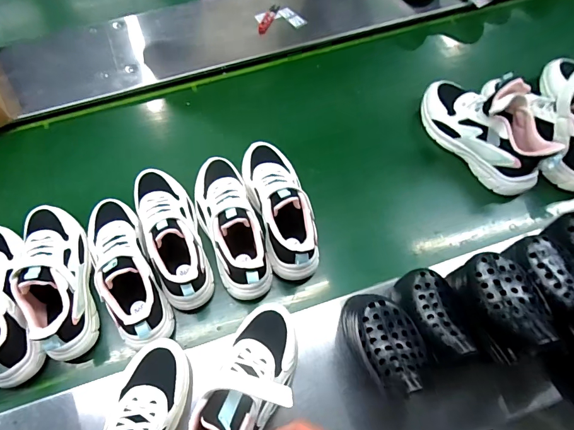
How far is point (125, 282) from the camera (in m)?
0.540
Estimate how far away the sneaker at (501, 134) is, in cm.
67.9
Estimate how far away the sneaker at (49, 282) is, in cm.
58.1
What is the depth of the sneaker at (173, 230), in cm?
61.1
